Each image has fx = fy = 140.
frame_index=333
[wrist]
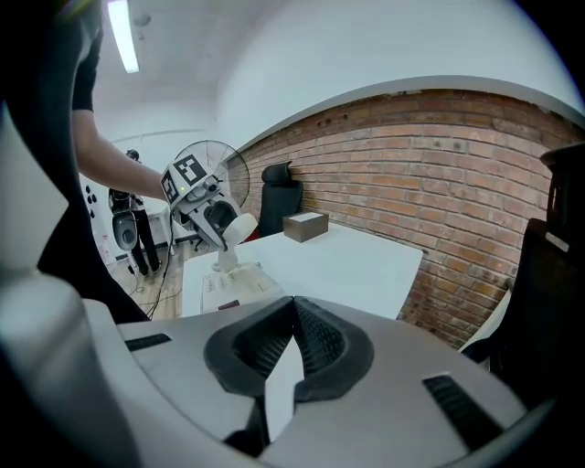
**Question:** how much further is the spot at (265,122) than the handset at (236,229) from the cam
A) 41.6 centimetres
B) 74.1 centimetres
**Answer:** B) 74.1 centimetres

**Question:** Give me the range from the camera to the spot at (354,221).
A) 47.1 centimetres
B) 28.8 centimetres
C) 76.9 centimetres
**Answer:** C) 76.9 centimetres

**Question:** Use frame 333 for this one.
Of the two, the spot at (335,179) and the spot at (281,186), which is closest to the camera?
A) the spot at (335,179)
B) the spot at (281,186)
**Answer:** A) the spot at (335,179)

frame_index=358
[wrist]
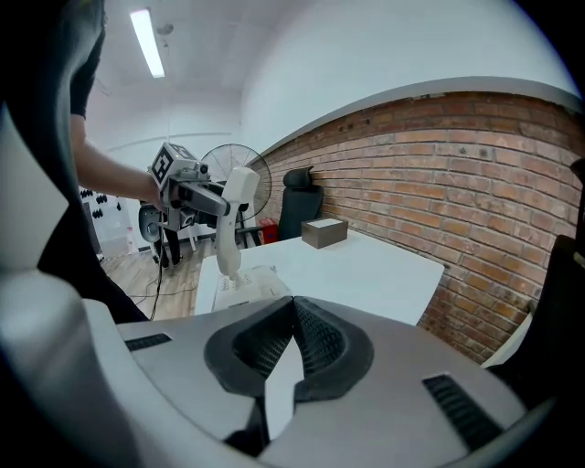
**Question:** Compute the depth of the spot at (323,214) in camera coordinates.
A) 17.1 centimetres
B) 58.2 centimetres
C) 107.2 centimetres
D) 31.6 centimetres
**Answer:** C) 107.2 centimetres

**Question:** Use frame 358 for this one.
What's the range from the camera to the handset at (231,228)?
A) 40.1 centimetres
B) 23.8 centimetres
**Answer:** B) 23.8 centimetres

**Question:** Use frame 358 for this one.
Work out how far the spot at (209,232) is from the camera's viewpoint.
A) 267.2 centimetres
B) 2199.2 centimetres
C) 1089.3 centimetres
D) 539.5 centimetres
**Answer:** A) 267.2 centimetres

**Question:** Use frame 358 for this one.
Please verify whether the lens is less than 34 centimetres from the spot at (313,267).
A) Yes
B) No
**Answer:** B) No

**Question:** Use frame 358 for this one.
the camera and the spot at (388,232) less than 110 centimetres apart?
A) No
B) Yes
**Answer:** B) Yes

